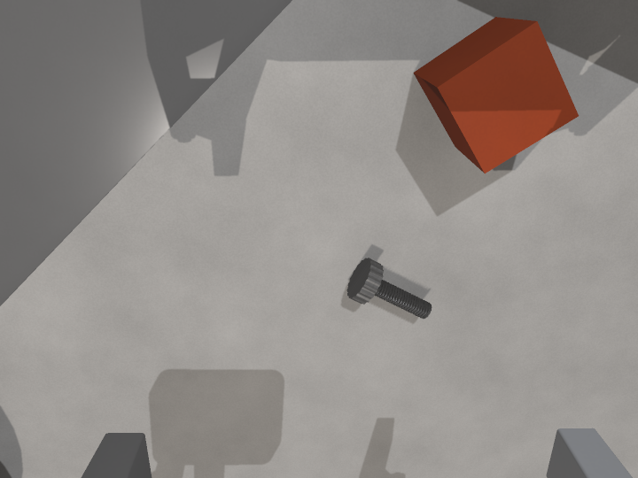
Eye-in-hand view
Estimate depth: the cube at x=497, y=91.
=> 0.167 metres
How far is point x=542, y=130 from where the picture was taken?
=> 0.173 metres
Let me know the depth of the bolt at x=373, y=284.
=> 0.214 metres
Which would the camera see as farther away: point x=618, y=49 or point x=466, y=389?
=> Point x=466, y=389
